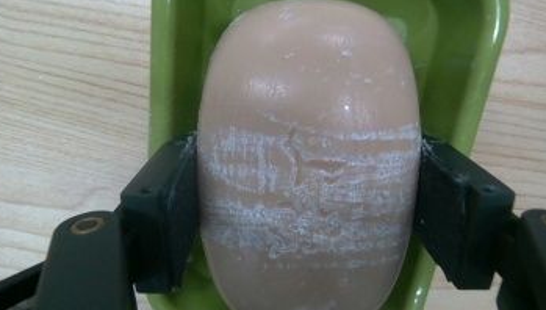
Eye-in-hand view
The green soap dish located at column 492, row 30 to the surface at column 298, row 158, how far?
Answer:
Just about 6.7 cm.
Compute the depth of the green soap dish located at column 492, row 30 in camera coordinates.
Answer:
Its depth is about 8.9 cm.
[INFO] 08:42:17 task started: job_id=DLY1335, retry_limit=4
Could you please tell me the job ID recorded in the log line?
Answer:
The job ID is DLY1335.
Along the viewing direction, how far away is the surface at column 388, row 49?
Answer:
About 7.2 cm.
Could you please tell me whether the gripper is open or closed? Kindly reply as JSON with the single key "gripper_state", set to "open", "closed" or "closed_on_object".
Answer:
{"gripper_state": "closed_on_object"}
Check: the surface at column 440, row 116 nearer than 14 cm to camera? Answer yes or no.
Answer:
yes
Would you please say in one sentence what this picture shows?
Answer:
A black gripper has its two jaws against the sides of a pinkish-beige oval bar that looks like soap, above a green dish.
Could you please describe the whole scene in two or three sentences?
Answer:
A smooth, pinkish-beige oval bar that looks like soap, with white streaky residue and a crack on its surface, sits between two black gripper jaws. Beneath it is a green dish with raised edges. The dish rests on a light surface with a wood-grain pattern.
